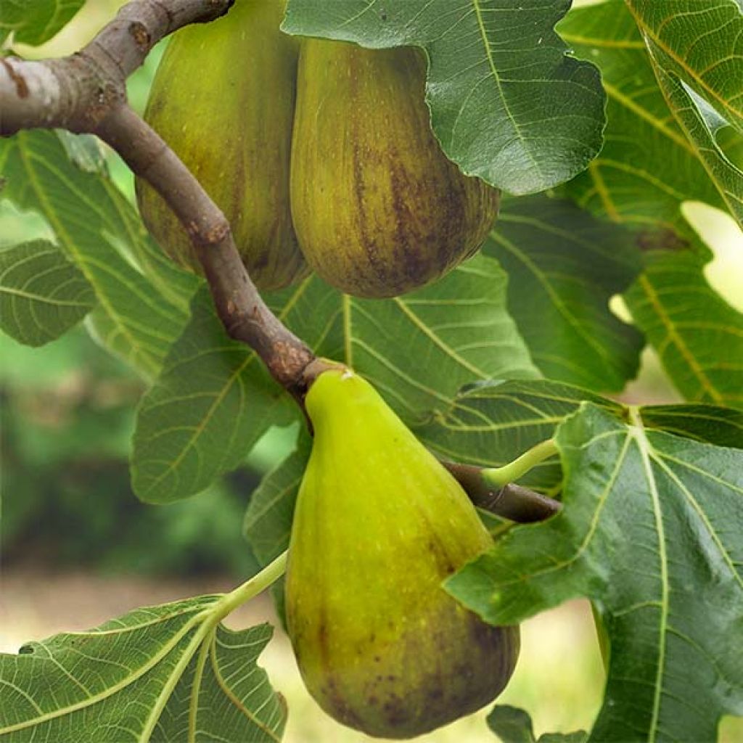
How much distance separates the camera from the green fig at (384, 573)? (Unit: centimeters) Approximately 38.1 cm
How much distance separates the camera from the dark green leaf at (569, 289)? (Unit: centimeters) Approximately 54.5 cm
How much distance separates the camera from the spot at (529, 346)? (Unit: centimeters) Approximately 55.4 cm
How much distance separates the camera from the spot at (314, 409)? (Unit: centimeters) Approximately 40.6 cm
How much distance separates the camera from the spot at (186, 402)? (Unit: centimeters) Approximately 51.5 cm
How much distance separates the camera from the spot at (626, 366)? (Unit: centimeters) Approximately 55.2 cm
